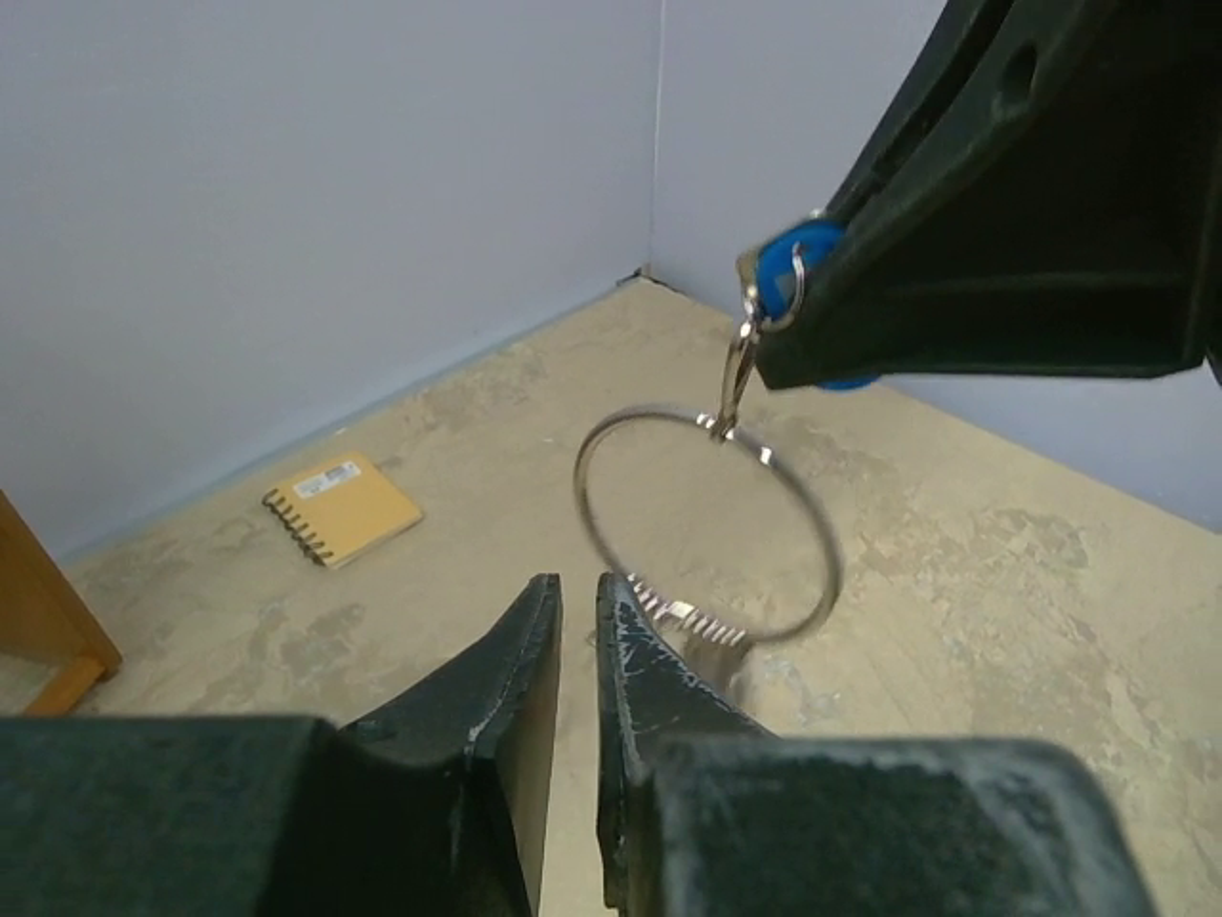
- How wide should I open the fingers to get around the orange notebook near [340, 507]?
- Probably around 8.3 cm.
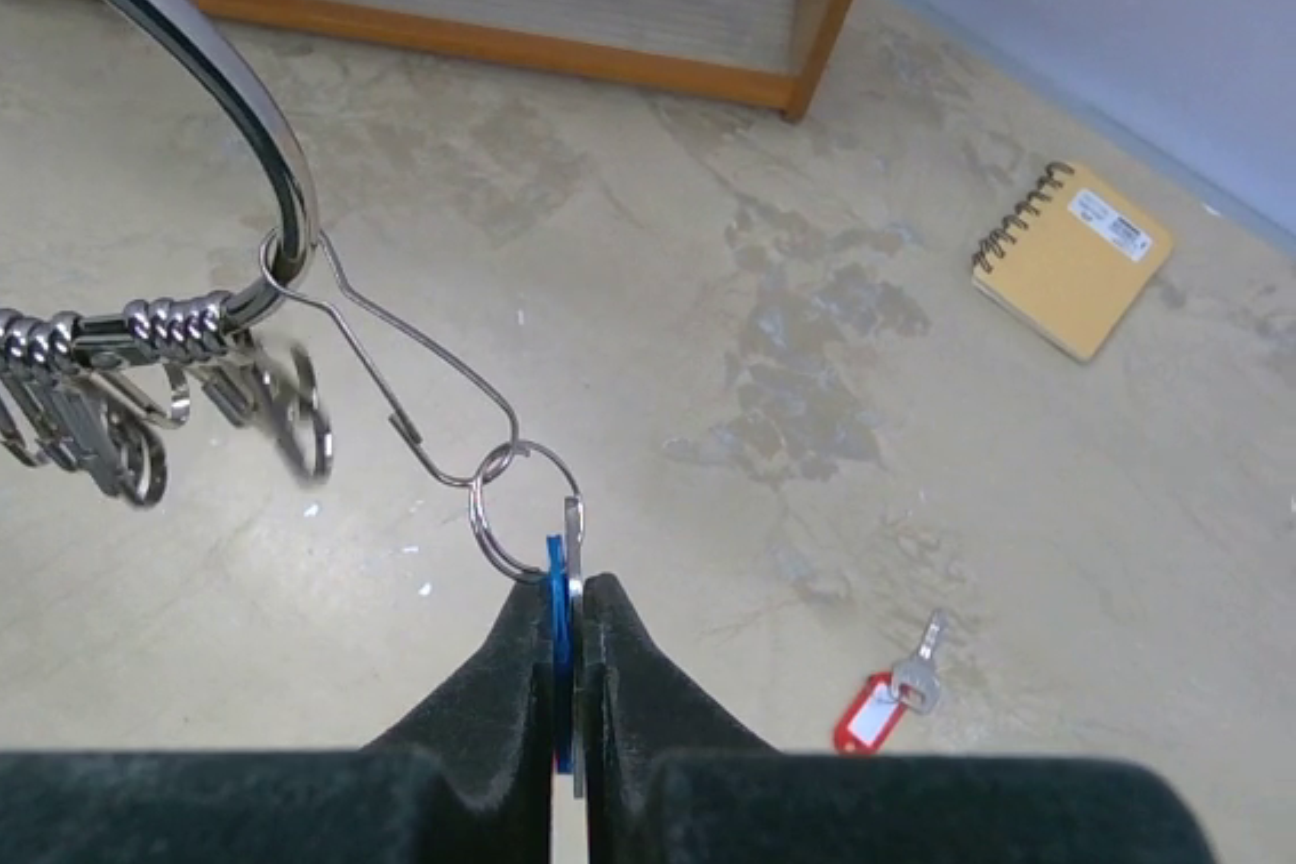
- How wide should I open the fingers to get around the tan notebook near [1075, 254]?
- Probably around 8.3 cm.
